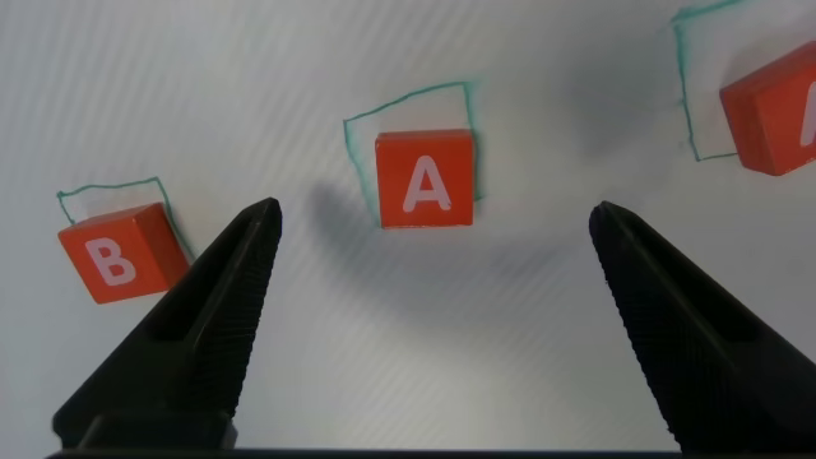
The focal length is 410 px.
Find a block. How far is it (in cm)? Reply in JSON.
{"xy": [125, 255], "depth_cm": 13.9}
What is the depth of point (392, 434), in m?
0.184
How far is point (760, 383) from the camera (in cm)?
6.7
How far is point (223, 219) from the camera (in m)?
0.149
